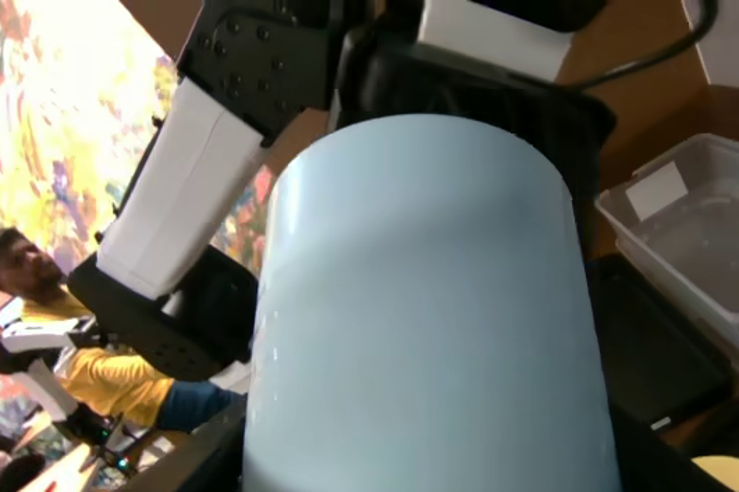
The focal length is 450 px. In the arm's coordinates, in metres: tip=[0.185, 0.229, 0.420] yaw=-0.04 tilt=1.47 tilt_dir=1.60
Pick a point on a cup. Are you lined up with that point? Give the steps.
Cup: pixel (422, 306)
Going straight down, the gripper lands at: (416, 413)
Offset right in the image ≈ 0.021 m
Offset up in the image ≈ -0.009 m (as if seen from straight overhead; perspective puts the point's pixel above the landing spot)
Image right, in the arm's axes = (cos(yaw), sin(yaw)) = (cos(-0.04), sin(-0.04)) = (0.999, -0.040)
Image up, in the arm's axes = (-sin(yaw), cos(yaw)) = (0.040, 0.999)
Move = offset right × image right + offset up × image up = 0.021 × (0.999, -0.040) + (-0.009) × (0.040, 0.999) = (0.021, -0.010) m
Target = tip + move = (0.185, 0.229) + (0.021, -0.010) = (0.206, 0.219) m
Distance to move = √(0.021² + (-0.010)²) = 0.023 m
Lined up (within 0.02 m)? 0.023 ≥ 0.02, so no
